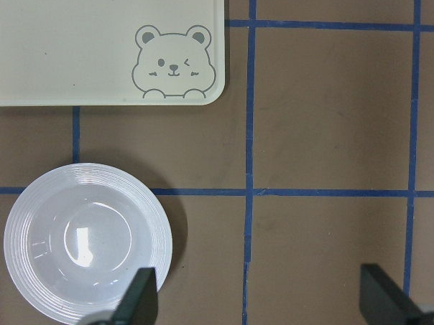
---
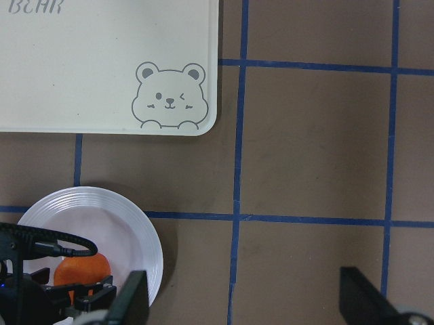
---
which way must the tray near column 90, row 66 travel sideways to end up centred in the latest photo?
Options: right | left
right
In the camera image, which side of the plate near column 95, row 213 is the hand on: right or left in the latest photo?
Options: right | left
right
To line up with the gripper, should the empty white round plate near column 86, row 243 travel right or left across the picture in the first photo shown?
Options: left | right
right
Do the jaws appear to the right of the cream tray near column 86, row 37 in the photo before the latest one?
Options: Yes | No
Yes
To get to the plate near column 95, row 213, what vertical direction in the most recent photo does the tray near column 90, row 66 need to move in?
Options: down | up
down
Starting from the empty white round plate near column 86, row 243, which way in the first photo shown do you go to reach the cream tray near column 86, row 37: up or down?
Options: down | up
up
